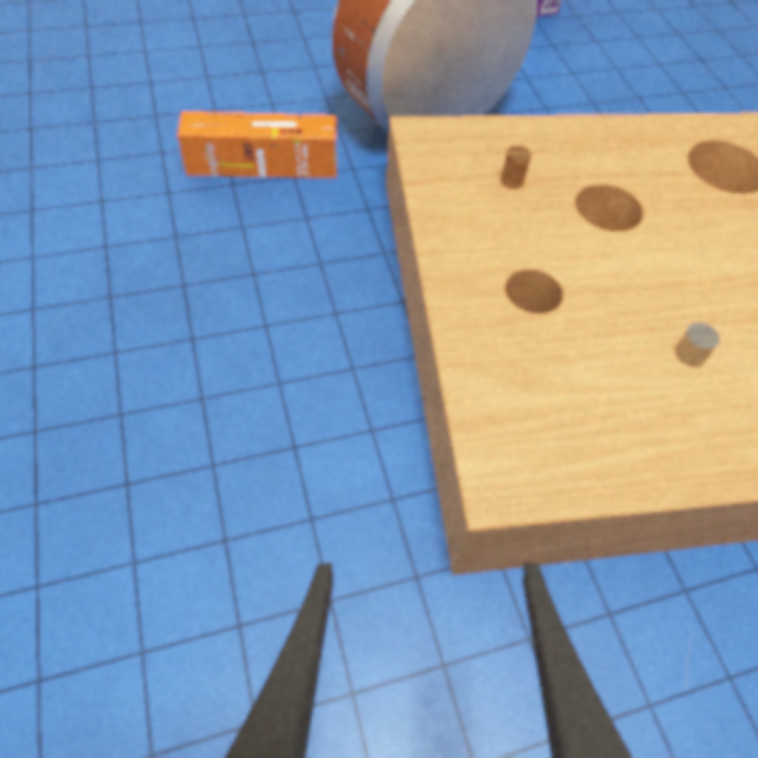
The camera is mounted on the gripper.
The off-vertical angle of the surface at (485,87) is 0 deg.
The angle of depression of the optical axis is 55 deg.
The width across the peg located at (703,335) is 0.4 in.
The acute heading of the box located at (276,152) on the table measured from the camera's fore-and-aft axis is 84 deg.
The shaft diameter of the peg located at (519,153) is 0.4 in.
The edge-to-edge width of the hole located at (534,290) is 0.8 in.
